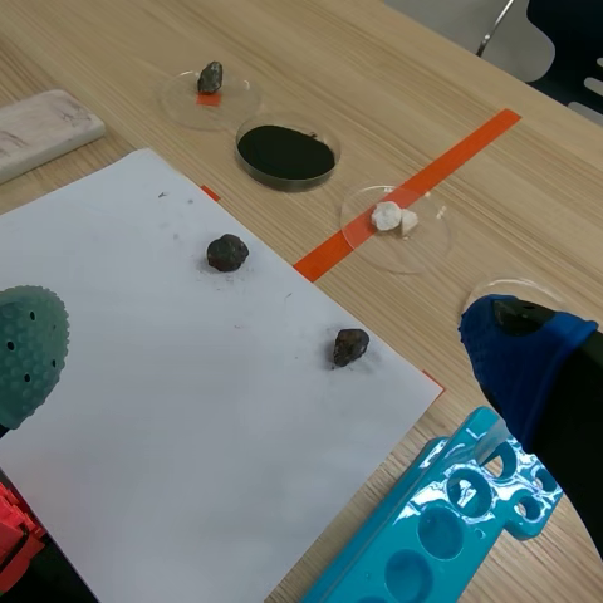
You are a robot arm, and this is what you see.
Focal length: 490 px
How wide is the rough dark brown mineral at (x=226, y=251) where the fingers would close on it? 26 mm
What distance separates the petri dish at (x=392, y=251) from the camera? 377 mm
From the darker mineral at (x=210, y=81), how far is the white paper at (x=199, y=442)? 323 mm
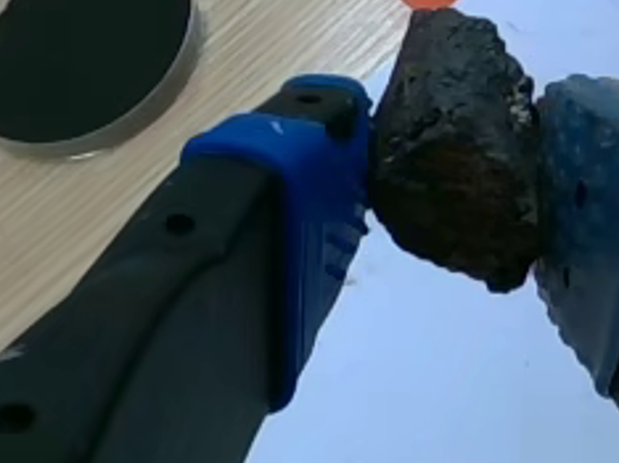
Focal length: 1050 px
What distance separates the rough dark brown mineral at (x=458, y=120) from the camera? 136 mm
